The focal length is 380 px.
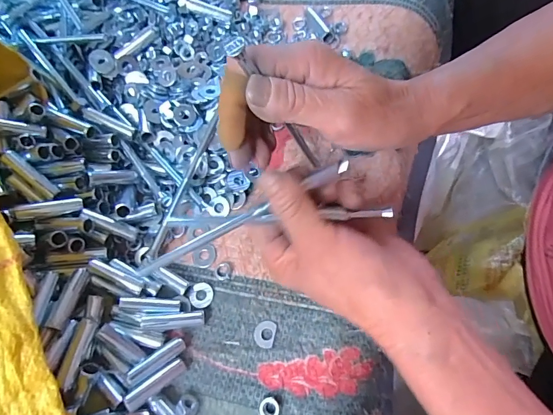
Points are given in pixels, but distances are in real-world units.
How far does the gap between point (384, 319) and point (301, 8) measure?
305mm

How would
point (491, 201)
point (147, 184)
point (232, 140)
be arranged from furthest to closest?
1. point (491, 201)
2. point (147, 184)
3. point (232, 140)

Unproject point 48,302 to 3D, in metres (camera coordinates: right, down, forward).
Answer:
(-0.156, 0.065, 0.264)

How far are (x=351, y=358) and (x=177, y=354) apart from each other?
0.399 ft

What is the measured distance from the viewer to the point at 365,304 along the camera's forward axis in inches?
8.03

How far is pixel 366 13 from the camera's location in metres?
0.35

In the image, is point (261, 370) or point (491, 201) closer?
point (261, 370)

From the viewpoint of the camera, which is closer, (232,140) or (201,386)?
(232,140)

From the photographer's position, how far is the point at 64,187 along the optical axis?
0.29 metres

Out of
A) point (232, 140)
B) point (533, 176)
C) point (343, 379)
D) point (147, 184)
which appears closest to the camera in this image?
point (232, 140)

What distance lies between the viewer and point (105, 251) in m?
0.29

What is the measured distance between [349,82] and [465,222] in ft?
1.37

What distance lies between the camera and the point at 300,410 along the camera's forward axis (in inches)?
9.89

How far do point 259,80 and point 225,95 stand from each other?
23 mm

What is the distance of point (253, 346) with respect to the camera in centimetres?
27.3

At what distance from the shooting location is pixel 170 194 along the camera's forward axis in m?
0.32

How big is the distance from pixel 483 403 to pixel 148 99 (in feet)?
1.03

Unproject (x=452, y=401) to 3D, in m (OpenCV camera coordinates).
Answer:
(0.089, 0.098, 0.195)

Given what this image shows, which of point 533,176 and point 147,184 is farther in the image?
point 533,176

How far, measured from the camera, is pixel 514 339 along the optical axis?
406mm

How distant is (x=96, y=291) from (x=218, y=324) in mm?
93

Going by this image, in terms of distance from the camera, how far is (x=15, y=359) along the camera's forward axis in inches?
7.85

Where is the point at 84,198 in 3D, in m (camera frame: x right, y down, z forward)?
(-0.146, -0.007, 0.293)
